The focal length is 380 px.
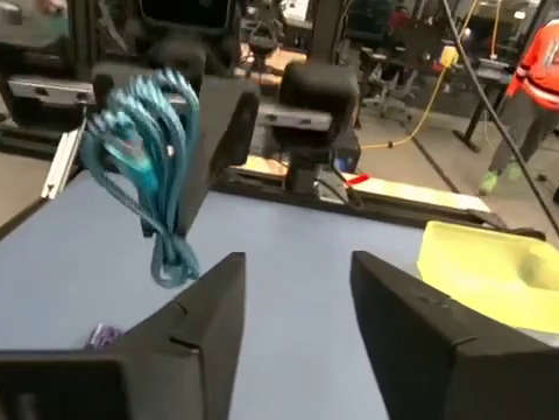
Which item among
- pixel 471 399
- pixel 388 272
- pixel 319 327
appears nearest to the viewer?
pixel 471 399

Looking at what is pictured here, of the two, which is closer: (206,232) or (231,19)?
(231,19)

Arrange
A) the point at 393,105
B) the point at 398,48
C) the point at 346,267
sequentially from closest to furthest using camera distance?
the point at 346,267 → the point at 398,48 → the point at 393,105

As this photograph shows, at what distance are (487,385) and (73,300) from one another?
0.409 meters

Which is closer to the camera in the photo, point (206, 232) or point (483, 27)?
point (206, 232)

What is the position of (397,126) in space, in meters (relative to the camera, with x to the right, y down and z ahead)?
(1.225, -0.866, 3.958)

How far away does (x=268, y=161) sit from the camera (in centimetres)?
73.5

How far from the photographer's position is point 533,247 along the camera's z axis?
55.9 cm

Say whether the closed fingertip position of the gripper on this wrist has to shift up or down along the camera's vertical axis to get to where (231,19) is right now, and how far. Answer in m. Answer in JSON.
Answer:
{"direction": "up", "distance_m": 0.115}

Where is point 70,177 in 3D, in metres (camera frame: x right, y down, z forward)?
(-0.329, -0.050, 0.583)

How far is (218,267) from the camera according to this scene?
92 millimetres

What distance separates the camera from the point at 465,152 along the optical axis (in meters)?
3.749

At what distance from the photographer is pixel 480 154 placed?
3754mm

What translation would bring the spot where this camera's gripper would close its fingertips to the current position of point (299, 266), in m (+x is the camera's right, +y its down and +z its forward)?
(0.018, 0.056, 0.385)

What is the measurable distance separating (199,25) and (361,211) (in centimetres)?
48.7

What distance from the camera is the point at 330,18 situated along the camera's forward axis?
0.501m

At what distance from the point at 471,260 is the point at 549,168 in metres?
3.763

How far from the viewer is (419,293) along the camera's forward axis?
0.080 m

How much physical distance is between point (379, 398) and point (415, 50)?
12.033ft

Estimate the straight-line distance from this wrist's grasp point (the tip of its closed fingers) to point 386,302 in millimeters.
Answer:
29

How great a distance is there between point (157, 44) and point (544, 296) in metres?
0.484

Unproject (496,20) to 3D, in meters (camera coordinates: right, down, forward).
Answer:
(2.094, -1.826, 3.658)

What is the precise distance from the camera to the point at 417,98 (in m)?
3.801

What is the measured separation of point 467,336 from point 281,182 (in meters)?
0.618

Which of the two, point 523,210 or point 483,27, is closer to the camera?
point 523,210

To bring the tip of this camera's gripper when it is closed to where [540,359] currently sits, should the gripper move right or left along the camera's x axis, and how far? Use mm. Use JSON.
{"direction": "right", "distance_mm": 24}

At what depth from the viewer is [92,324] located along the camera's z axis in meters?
0.358
